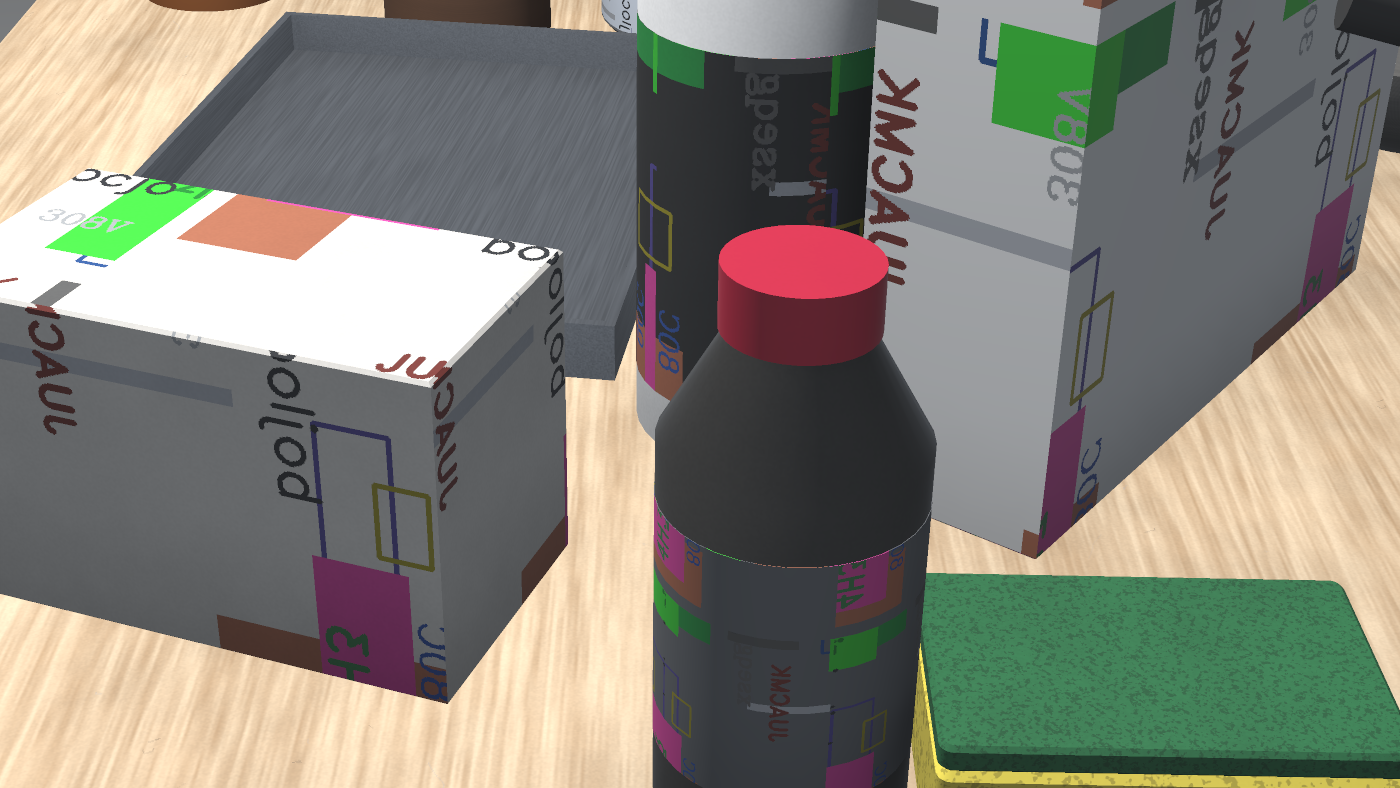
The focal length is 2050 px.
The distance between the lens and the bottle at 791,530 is 35.9 cm.
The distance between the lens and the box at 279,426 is 41.8 cm.
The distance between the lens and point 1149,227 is 48.3 cm.
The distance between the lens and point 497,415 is 43.5 cm.
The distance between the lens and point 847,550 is 36.3 cm.
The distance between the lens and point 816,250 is 36.6 cm.
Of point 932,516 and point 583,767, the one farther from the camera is point 932,516.
